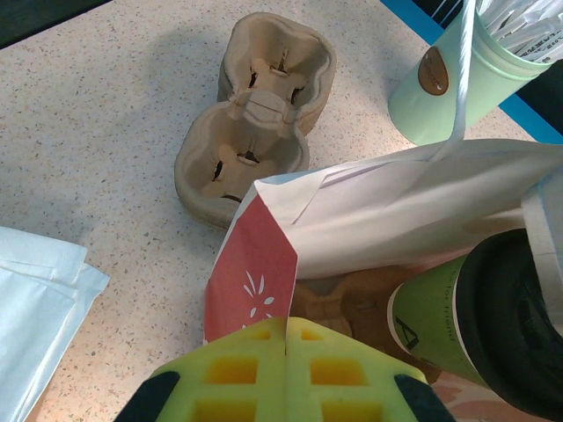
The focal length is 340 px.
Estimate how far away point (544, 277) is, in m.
0.137
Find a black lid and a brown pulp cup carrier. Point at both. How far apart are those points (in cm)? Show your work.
Black lid: pixel (513, 343), depth: about 15.0 cm
Brown pulp cup carrier: pixel (278, 65), depth: about 36.1 cm
Gap in the image plane: about 23.7 cm
Depth gap = 36.1 - 15.0 = 21.1 cm
Straight-line distance = sqrt(gap in the image plane^2 + depth gap^2) = sqrt(23.7^2 + 21.1^2) = 31.7 cm
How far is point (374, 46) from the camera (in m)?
0.501
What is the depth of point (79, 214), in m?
0.321
